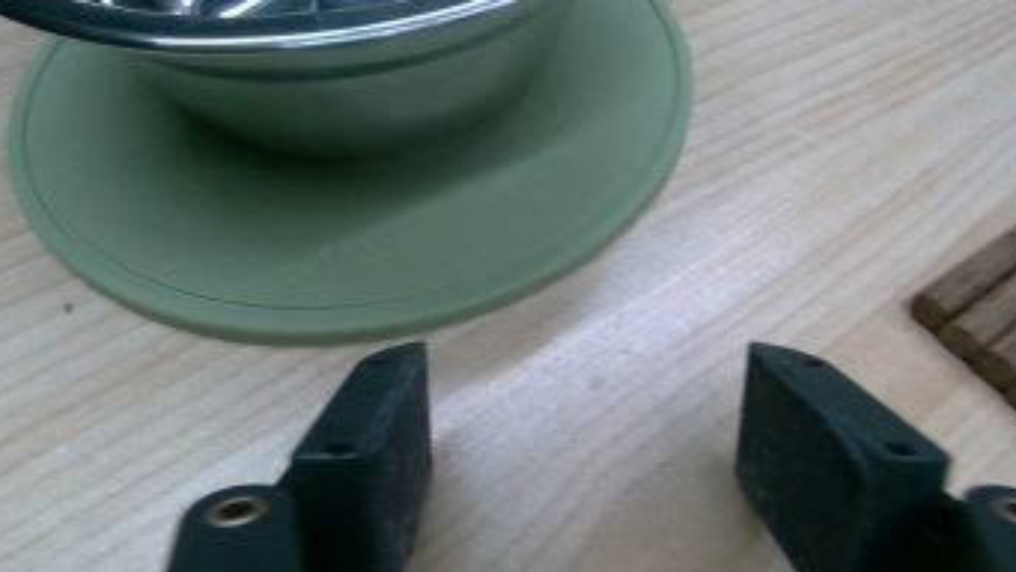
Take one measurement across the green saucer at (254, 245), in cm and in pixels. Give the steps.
True size: about 14.0 cm
Edges: (25, 206), (679, 154)
Size in the image = sqrt((679 - 25)^2 + (206 - 154)^2) = 656 px
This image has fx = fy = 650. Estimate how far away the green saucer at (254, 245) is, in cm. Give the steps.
Depth = focal length * true size / size in the image = 650 * 14.0 / 656 = 13.9 cm
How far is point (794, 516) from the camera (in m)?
0.08
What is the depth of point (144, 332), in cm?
12.3
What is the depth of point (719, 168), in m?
0.14
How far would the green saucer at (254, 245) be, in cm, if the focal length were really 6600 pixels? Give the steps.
Depth = focal length * true size / size in the image = 6600 * 14.0 / 656 = 140.9 cm
